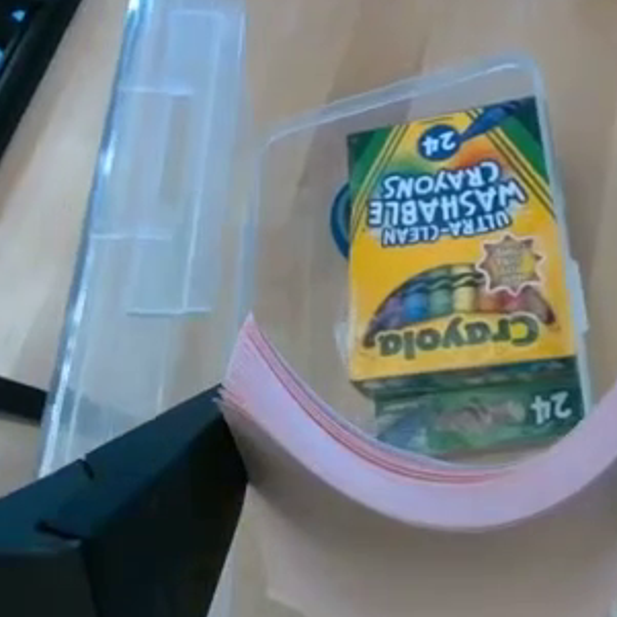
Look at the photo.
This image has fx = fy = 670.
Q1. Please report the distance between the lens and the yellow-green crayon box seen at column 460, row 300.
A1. About 21.2 cm.

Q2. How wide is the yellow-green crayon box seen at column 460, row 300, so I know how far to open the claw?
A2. The yellow-green crayon box seen at column 460, row 300: about 7.0 cm.

